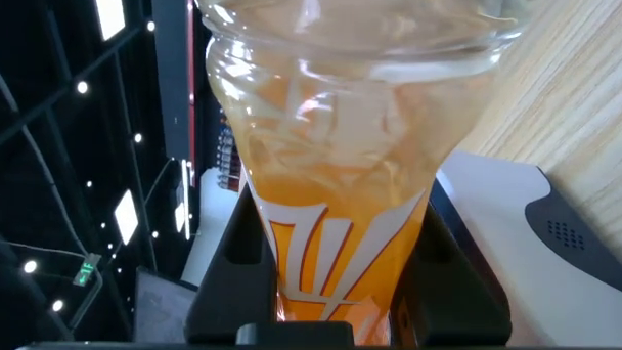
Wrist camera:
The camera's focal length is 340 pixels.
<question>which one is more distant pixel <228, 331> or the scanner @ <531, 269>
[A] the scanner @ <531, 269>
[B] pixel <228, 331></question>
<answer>A</answer>
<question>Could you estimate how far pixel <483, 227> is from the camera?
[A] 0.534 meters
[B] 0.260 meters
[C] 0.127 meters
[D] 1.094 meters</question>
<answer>C</answer>
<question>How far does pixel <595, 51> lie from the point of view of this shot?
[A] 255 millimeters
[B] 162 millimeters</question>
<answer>B</answer>
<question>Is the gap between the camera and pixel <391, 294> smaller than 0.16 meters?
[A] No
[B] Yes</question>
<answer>B</answer>
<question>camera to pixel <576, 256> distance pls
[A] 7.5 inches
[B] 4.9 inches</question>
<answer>B</answer>
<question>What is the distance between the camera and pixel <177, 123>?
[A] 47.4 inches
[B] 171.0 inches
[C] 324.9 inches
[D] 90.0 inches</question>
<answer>D</answer>
